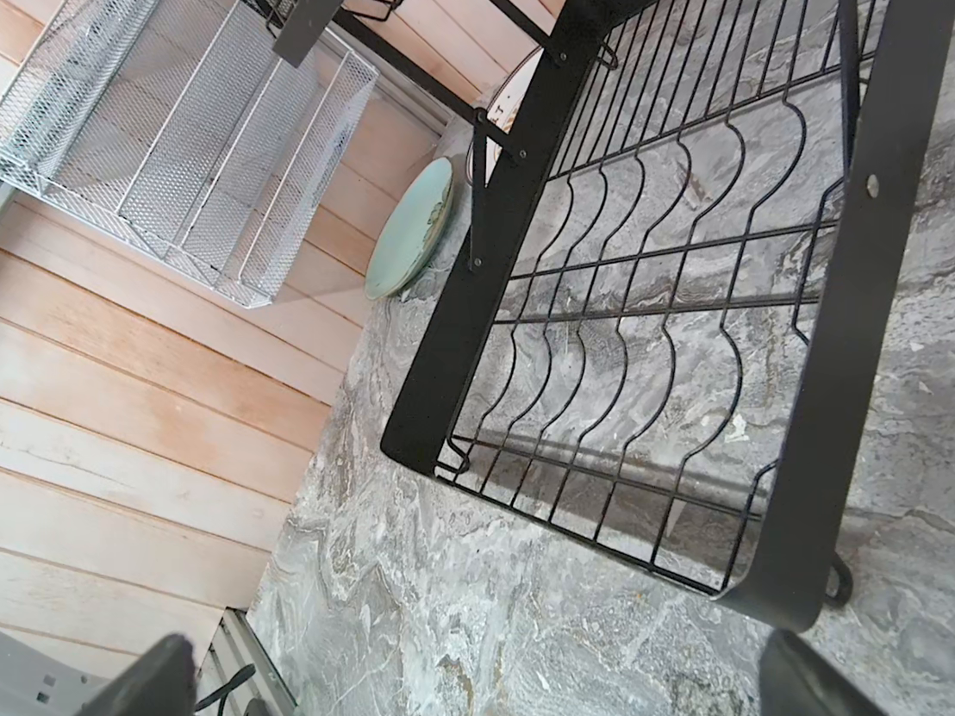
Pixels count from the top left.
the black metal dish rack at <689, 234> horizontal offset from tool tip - 13.8 cm to the right.
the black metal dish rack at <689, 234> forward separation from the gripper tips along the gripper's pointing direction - 28.4 cm.
